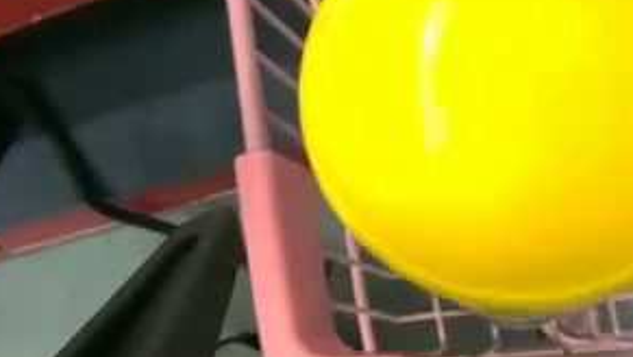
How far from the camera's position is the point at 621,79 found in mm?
93

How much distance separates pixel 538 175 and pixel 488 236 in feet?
0.036

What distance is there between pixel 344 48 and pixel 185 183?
3.130ft

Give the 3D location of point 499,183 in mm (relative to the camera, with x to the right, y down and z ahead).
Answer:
(25, 1, 94)

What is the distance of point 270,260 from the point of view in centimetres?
21.9

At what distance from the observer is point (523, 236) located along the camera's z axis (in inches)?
3.74

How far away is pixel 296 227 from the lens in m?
0.231

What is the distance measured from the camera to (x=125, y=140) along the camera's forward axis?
1087 millimetres

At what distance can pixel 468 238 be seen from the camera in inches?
3.84

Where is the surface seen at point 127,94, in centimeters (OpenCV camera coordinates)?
(-25.7, -11.1, 109.1)

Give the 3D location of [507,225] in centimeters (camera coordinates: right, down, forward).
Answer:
(2.6, 0.7, 9.5)

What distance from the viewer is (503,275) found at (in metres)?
0.098

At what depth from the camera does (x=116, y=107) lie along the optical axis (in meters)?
1.098

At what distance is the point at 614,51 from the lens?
9.4 cm
